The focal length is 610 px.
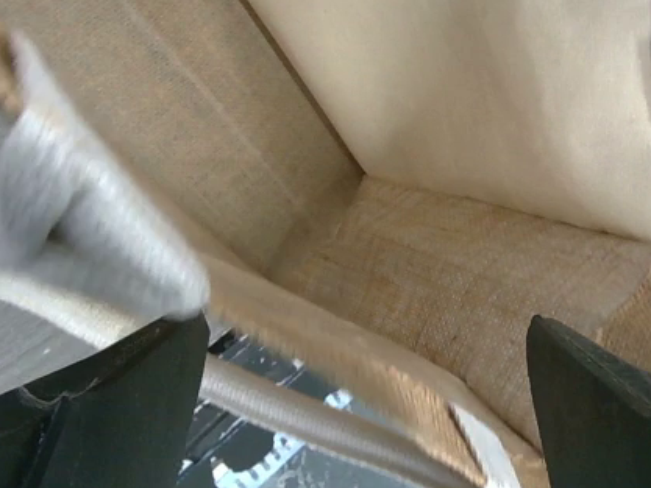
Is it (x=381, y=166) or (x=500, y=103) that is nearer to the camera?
(x=500, y=103)

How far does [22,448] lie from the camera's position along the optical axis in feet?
0.238

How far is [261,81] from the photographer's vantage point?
0.375 meters

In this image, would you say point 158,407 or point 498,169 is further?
point 498,169

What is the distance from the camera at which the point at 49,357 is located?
34.9cm

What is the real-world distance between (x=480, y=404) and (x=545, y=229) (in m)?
0.097

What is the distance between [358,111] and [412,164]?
0.149 ft

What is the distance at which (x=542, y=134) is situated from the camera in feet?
0.866

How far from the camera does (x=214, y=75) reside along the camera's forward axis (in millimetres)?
356

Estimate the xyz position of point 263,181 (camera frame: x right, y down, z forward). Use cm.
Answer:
(-3.9, -4.0, 39.7)

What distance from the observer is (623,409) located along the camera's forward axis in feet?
0.285

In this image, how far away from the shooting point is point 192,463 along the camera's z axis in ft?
1.414

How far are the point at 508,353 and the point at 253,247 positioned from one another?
19.1 centimetres

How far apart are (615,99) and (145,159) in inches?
9.53

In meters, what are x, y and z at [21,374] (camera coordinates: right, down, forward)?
(-0.165, 0.071, 0.343)

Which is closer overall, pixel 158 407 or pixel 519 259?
pixel 158 407

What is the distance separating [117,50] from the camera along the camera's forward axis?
1.050 feet
